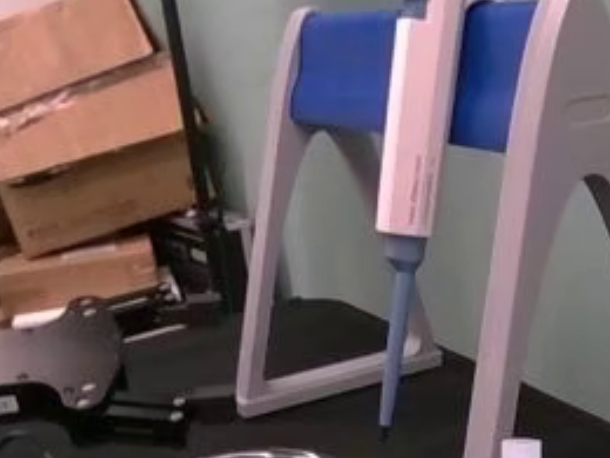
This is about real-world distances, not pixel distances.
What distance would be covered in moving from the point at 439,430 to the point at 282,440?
107 millimetres

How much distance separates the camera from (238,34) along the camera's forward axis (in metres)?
1.769

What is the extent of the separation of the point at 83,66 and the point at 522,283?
5.219 ft

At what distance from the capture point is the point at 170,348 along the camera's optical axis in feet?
2.788

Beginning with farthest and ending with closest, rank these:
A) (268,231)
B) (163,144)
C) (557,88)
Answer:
(163,144) > (268,231) > (557,88)

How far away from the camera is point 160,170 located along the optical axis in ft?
6.340

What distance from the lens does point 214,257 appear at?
4.333ft

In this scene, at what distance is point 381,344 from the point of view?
30.79 inches

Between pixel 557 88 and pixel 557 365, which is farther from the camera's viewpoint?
pixel 557 365

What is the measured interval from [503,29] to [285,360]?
414mm

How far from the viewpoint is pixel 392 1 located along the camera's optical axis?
49.00 inches

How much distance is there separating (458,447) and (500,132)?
24.0 cm

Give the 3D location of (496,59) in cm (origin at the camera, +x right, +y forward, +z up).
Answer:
(9.0, 43.3, 7.9)

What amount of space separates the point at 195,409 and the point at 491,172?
73.1 centimetres

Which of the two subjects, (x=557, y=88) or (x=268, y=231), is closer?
(x=557, y=88)

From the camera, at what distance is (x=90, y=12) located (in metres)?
1.885

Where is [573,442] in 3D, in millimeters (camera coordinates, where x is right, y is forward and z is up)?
(169, 558, -135)

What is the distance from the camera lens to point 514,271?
392 mm

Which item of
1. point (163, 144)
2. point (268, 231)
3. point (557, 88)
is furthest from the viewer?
point (163, 144)

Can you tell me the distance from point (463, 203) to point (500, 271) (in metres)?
0.779

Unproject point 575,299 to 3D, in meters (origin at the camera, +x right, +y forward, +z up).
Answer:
(0.301, 0.998, -0.077)

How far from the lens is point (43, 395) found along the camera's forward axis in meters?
0.453
